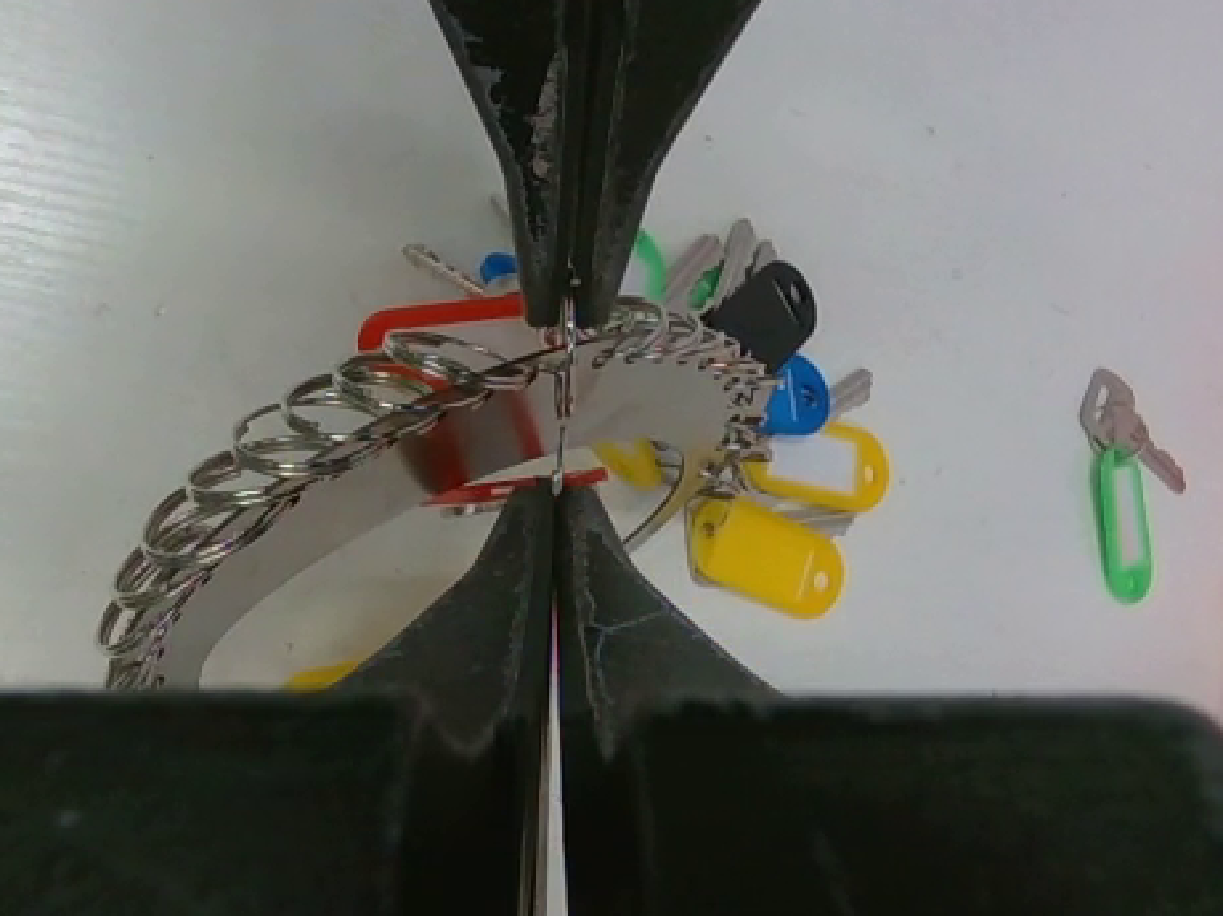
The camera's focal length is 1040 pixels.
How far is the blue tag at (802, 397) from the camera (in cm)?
28.1
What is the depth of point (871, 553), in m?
0.277
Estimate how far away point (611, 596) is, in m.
0.100
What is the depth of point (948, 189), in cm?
30.6
